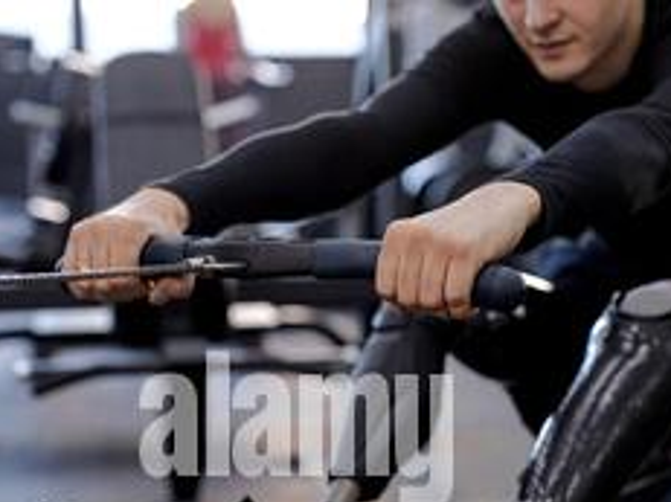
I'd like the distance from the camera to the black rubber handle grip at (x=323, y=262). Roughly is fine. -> From where the picture was taken, the black rubber handle grip at (x=323, y=262) is about 2.6 m away.
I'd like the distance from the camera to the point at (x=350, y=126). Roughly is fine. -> From where the picture was taken, the point at (x=350, y=126) is about 3.2 m away.
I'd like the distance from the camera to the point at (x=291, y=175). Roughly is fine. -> From where the picture was taken, the point at (x=291, y=175) is about 3.2 m away.
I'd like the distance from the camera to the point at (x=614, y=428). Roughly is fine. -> From where the picture was taken, the point at (x=614, y=428) is about 3.0 m away.
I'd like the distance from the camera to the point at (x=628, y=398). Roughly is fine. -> From where the picture was taken, the point at (x=628, y=398) is about 3.0 m away.
